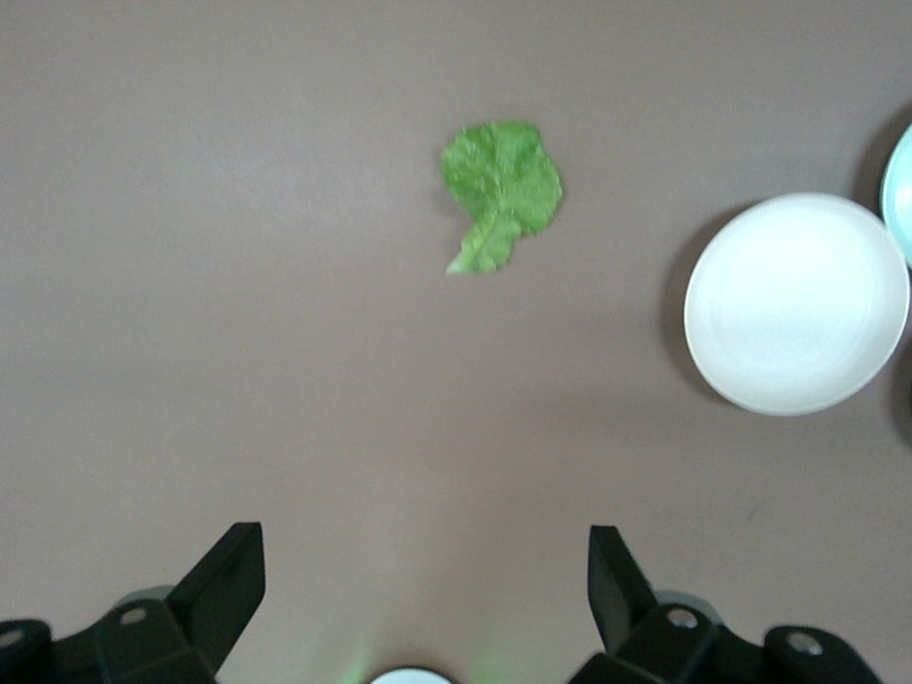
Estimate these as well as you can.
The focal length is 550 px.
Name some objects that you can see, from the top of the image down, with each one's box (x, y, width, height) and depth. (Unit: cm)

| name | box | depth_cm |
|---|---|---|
| green lettuce leaf | [442, 121, 121, 153] | 57.0 |
| white plate | [684, 194, 225, 221] | 58.0 |

